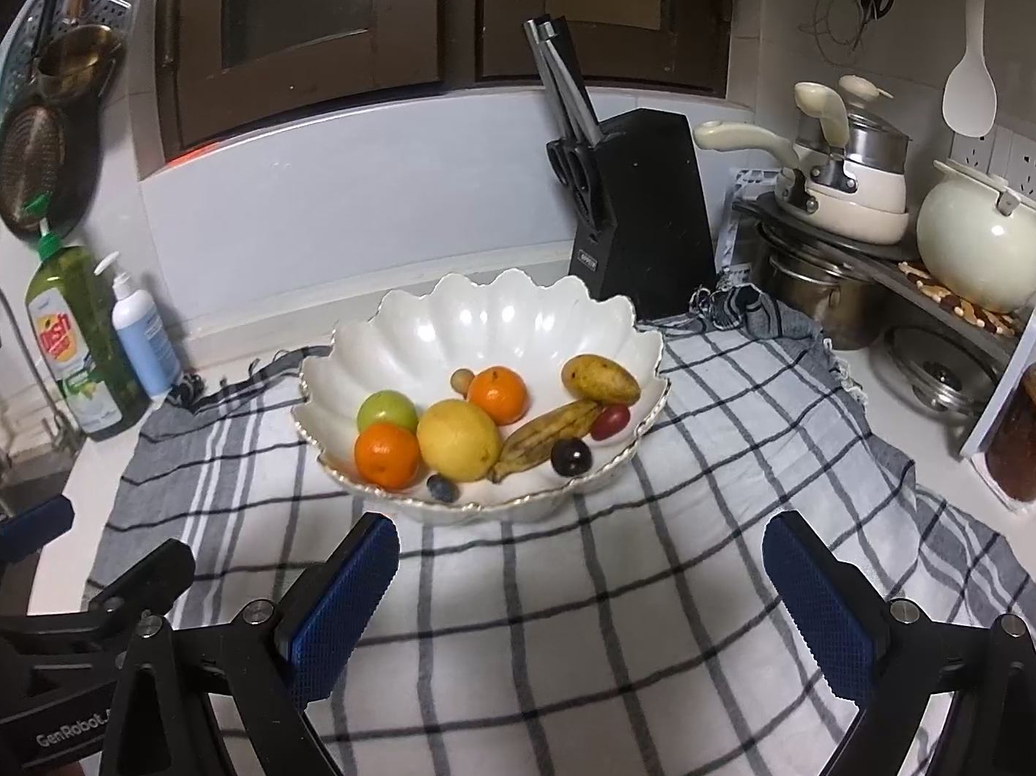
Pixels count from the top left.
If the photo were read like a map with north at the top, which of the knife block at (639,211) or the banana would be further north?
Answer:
the knife block
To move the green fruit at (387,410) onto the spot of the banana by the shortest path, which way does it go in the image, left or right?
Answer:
right
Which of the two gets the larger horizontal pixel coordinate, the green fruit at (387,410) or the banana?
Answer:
the banana
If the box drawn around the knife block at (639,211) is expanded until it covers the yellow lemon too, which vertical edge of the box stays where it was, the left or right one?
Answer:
right
